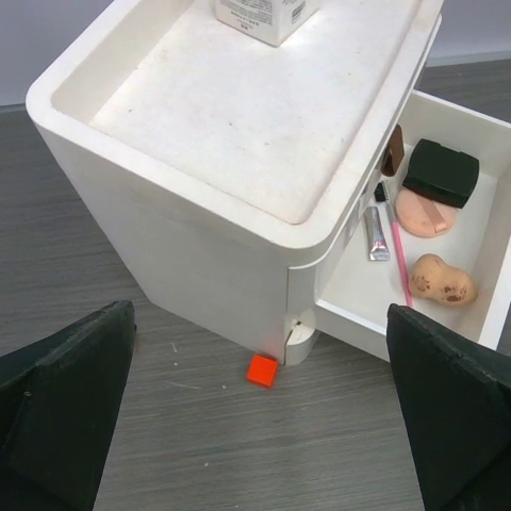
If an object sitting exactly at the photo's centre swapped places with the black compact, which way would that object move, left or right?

Right.

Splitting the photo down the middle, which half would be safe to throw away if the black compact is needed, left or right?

Left.

